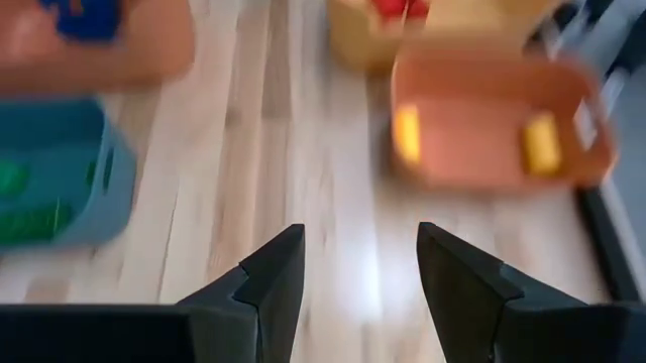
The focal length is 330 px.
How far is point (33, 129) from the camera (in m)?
0.346
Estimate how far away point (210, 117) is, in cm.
40.1
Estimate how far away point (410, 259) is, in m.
0.335
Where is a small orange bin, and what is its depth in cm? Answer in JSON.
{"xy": [476, 89], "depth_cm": 38.8}
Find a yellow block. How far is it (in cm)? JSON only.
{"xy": [541, 145], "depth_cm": 35.4}
